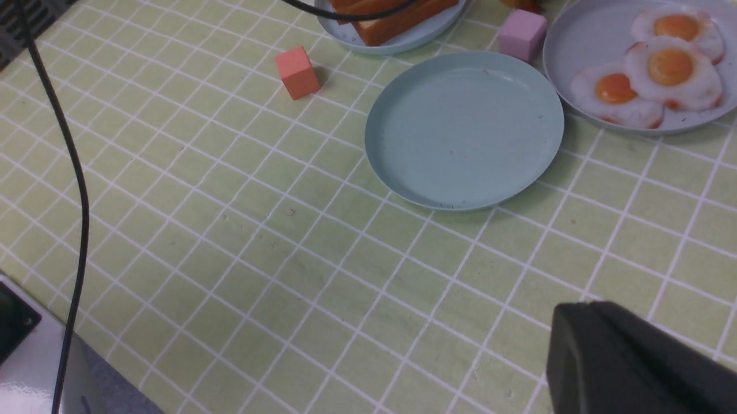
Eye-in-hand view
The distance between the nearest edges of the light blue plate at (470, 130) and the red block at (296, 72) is 0.077 m.
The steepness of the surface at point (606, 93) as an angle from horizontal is 8°.
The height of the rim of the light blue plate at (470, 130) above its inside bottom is 0.013 m.
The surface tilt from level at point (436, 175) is 0°.
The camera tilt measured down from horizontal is 57°.
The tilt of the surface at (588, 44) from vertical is 88°.
